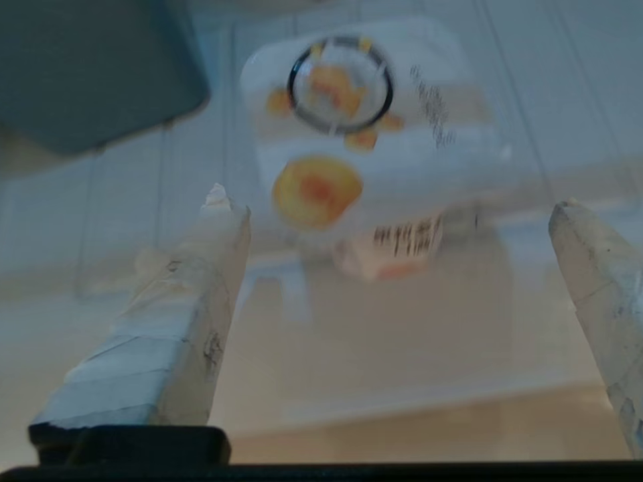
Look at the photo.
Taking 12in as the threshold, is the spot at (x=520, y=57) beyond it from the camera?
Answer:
no
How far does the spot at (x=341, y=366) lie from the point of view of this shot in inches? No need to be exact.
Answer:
Somewhere near 6in.
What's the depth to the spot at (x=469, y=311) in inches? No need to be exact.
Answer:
About 6in.
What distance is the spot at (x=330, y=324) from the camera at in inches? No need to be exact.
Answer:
Depth: 6in.
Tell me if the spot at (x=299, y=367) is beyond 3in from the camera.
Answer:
yes
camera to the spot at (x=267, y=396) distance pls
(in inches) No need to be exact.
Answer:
I'd say 6in.
